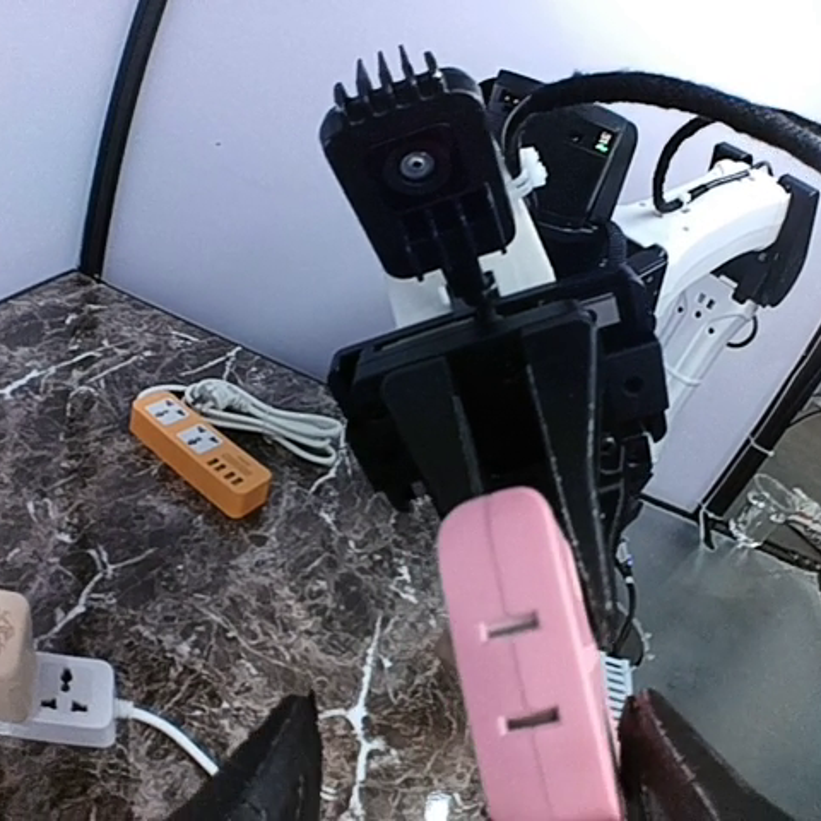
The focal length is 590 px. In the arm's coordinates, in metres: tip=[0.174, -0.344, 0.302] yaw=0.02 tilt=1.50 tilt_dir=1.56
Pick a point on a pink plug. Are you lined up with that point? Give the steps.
Pink plug: at (529, 659)
Where the gripper would land if it went straight down: (476, 724)
Error right in the image ≈ -0.005 m (measured in the arm's xy plane; from this camera angle, the point appears right of the landing spot)
Error up in the image ≈ -0.009 m (measured in the arm's xy plane; from this camera angle, the point appears above the landing spot)
Image right, in the arm's axes = (cos(yaw), sin(yaw)) = (cos(0.02), sin(0.02)) = (1.000, 0.020)
Image up, in the arm's axes = (-sin(yaw), cos(yaw)) = (-0.020, 1.000)
Move = error right · image right + error up · image up = -0.005 · (1.000, 0.020) + (-0.009) · (-0.020, 1.000) = (-0.005, -0.009) m
Goal = tip + move = (0.174, -0.344) + (-0.005, -0.009) = (0.169, -0.353) m
Distance to move = √((-0.005)² + (-0.009)²) = 0.010 m
Lined up (within 0.02 m)? 0.010 < 0.02, so yes
